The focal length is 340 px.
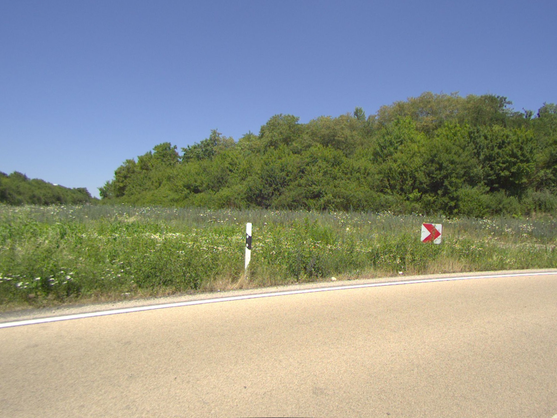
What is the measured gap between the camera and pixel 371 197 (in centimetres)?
4088

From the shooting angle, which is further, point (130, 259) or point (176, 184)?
point (176, 184)

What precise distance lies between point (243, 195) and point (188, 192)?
10.1m

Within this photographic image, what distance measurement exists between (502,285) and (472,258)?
2.54 m

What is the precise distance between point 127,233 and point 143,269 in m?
3.07

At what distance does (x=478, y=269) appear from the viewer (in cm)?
822

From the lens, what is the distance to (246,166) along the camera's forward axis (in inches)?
2122

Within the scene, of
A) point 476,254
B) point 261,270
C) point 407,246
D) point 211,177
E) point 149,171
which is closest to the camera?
point 261,270

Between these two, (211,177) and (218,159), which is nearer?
(211,177)

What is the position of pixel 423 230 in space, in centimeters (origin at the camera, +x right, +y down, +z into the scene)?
(390, 54, 919)

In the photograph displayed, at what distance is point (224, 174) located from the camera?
53.9 meters

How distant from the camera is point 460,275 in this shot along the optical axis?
7366 millimetres

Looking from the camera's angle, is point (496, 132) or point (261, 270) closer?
point (261, 270)

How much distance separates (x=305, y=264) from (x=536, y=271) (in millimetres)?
5706

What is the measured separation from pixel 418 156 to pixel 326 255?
37.5 m

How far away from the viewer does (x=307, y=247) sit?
7258 millimetres

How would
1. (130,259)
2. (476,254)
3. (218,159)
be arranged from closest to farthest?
(130,259) < (476,254) < (218,159)

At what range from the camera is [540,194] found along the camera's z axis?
36.9 metres

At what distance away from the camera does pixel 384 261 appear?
27.7 ft

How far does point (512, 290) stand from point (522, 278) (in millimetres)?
1386

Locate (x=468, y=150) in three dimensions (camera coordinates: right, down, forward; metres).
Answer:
(21.93, -6.50, 39.57)

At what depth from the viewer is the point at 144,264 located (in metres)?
5.69

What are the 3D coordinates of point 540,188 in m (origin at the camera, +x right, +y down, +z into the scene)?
(29.27, -2.20, 38.20)
